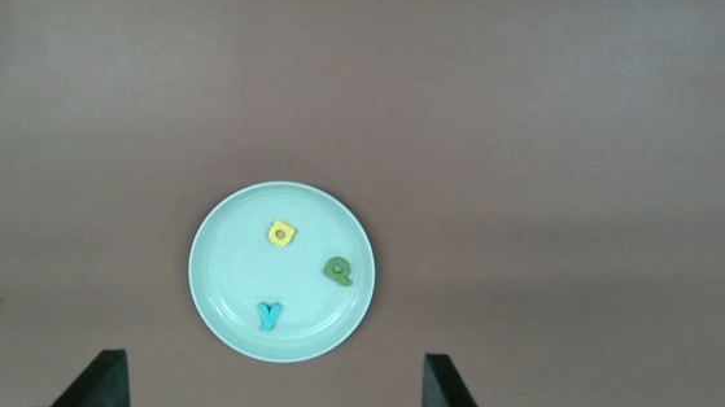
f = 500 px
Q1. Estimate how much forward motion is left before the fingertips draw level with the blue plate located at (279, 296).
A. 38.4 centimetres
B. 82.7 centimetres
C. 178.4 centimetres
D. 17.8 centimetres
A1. A.

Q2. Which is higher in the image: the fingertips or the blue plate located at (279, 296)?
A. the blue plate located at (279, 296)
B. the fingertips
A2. A.

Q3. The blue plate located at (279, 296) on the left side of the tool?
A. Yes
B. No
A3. A.

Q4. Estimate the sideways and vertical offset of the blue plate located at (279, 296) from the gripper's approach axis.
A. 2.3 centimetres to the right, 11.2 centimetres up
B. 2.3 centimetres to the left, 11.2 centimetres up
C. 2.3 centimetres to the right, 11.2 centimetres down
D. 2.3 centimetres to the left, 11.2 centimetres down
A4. D.

